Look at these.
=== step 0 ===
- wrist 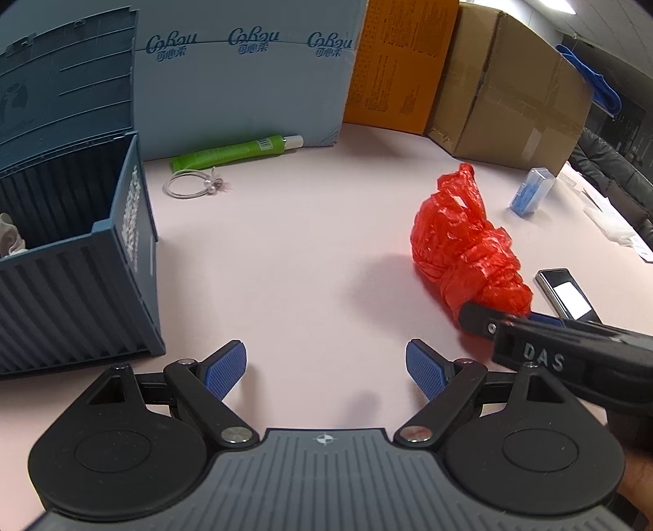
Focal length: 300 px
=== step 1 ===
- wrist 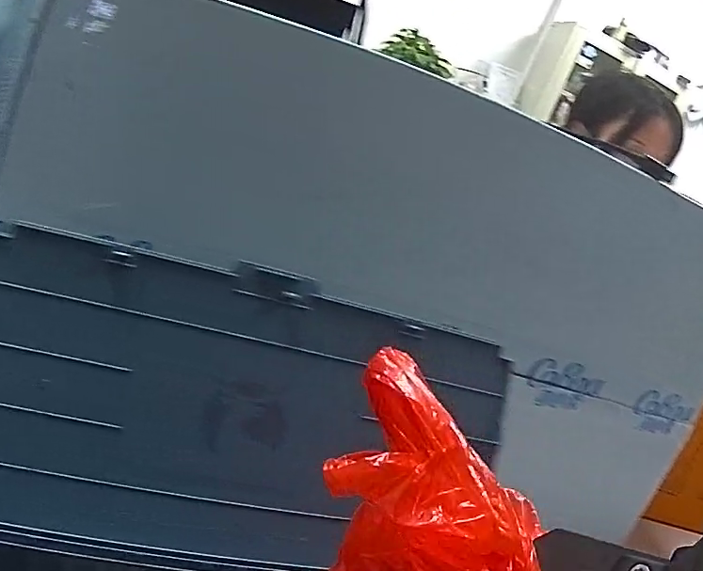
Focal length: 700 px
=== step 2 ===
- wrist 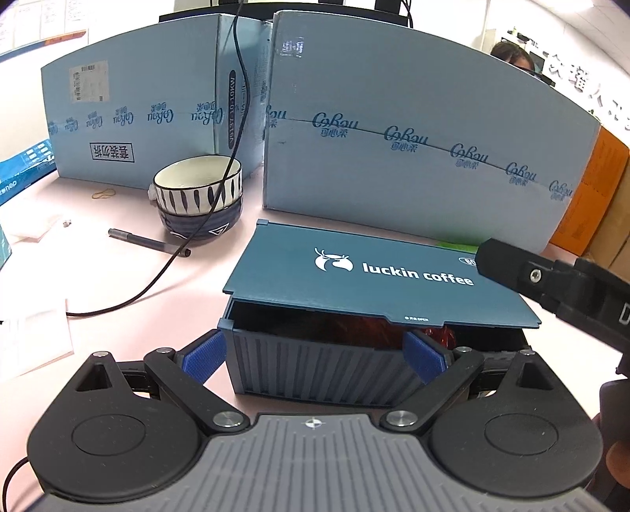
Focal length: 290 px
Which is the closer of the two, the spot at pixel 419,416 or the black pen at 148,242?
spot at pixel 419,416

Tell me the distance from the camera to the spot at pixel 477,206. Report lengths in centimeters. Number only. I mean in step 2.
36.6

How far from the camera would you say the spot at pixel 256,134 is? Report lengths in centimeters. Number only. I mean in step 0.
33.6

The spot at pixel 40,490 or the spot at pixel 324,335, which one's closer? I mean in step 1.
spot at pixel 40,490

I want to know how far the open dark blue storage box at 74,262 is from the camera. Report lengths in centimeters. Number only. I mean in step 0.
9.3

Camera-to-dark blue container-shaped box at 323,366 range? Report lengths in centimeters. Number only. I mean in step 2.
17.9

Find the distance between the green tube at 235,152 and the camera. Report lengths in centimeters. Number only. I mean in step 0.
31.8

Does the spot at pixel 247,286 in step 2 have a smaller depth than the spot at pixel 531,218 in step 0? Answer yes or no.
yes

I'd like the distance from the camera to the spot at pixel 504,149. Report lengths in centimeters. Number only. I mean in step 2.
30.6

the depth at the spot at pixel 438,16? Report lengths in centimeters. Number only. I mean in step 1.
393.8

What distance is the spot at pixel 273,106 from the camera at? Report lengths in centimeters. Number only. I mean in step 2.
32.1

